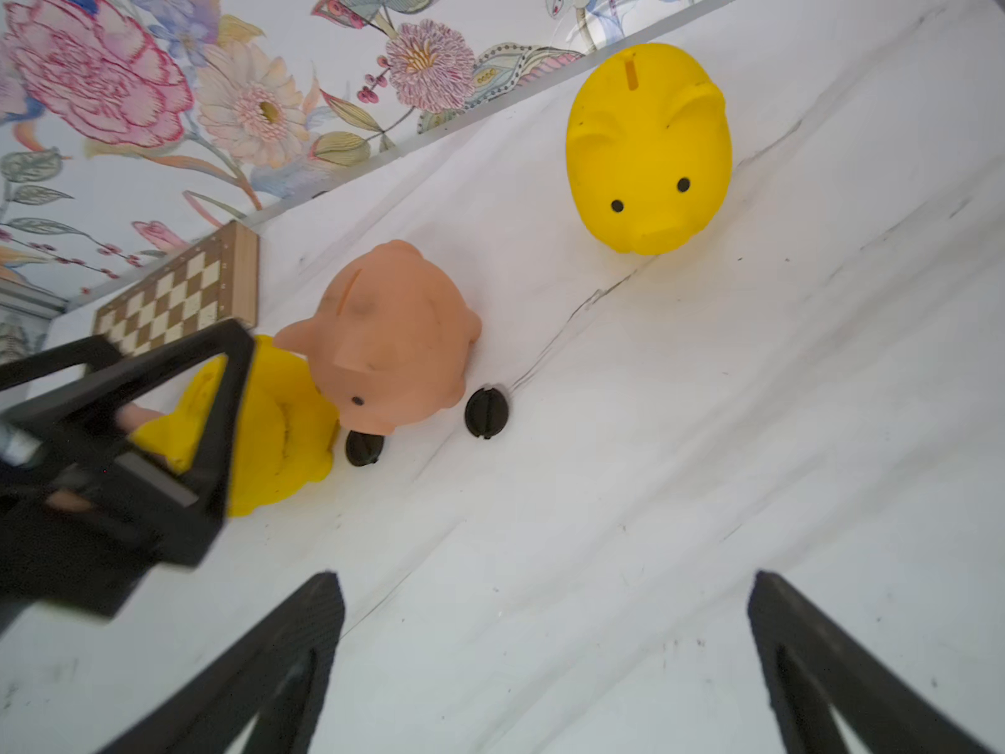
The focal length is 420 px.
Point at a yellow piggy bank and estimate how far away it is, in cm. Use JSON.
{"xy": [650, 139], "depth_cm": 22.3}
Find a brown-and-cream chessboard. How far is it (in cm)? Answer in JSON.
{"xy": [201, 291], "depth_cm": 45.3}
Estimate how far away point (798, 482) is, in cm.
23.5
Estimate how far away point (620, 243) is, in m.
0.264
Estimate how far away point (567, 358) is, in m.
0.309
